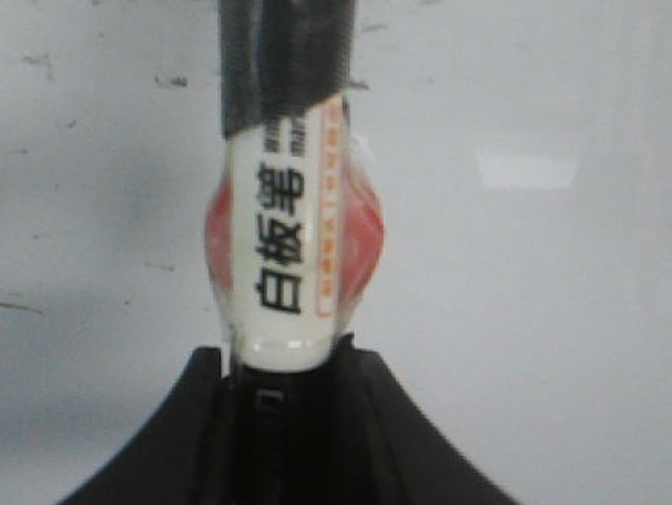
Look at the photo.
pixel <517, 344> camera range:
22.8 cm
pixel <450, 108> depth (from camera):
17.3 cm
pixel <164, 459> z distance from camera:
8.4 cm
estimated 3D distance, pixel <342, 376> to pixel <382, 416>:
1.4 cm
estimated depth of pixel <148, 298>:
20.6 cm
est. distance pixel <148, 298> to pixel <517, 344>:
10.9 cm
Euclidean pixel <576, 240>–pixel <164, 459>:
14.7 cm
